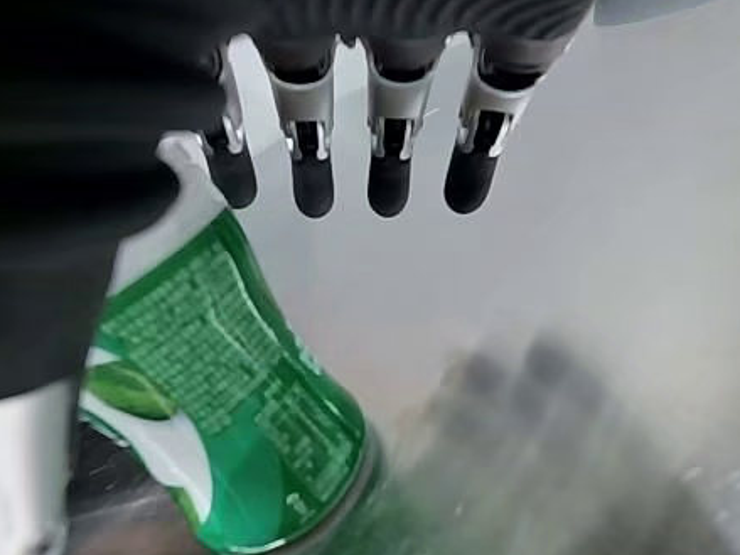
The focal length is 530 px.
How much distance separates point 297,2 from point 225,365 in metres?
0.130

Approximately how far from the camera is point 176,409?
0.170 meters

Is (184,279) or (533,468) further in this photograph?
(533,468)

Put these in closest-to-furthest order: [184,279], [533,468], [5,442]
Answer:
[5,442] < [184,279] < [533,468]

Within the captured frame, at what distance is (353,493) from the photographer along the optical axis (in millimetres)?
202

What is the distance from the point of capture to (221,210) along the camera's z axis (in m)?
0.179

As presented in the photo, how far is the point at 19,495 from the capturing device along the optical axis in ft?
0.232

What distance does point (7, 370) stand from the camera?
0.201 ft

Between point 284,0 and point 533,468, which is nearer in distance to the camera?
point 284,0

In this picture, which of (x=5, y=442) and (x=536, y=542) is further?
(x=536, y=542)

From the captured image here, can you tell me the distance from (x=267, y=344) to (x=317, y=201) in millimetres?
54

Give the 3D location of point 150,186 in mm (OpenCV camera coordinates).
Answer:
(-25, -11, 61)

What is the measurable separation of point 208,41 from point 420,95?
0.362 ft

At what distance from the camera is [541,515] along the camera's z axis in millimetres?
204

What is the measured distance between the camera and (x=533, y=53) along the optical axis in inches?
4.28

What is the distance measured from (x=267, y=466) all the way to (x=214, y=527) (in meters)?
0.027

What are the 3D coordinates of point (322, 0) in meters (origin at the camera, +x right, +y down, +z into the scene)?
(-0.006, -0.036, 0.072)

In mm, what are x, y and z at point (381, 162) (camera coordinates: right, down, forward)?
(4, -39, 182)

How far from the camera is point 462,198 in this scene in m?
0.182

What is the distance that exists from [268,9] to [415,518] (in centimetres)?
20.9

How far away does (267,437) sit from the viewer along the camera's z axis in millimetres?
185

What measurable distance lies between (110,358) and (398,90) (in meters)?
0.118

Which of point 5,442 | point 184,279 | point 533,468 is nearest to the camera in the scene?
point 5,442
